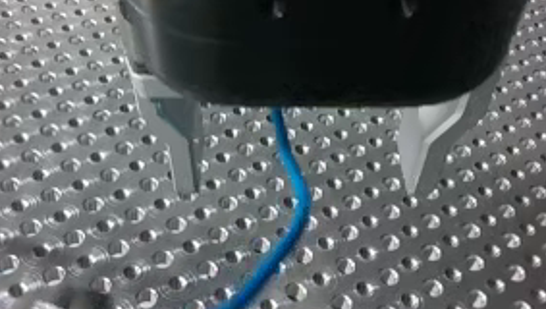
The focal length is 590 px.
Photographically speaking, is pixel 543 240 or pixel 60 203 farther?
pixel 543 240

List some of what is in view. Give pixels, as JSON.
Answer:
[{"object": "blue cable", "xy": [300, 203]}]

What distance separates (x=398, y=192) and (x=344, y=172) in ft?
0.097

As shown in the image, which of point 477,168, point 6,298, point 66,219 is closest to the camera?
point 6,298

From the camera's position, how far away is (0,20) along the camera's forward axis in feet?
1.188

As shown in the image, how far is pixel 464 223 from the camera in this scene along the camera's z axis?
300 millimetres

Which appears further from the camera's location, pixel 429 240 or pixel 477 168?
pixel 477 168

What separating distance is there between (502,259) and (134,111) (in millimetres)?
204

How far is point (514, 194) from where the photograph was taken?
0.320 m

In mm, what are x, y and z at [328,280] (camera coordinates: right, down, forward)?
(25, 56, 262)

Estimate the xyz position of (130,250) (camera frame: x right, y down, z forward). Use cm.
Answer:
(-6.3, 4.2, 25.6)

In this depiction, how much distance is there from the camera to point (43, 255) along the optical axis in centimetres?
25.0

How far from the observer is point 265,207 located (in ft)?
0.941

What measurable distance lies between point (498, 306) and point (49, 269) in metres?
0.196

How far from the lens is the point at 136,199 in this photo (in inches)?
10.90

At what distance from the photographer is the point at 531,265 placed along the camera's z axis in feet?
0.940

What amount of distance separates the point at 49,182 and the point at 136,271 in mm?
65

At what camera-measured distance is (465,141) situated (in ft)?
1.137
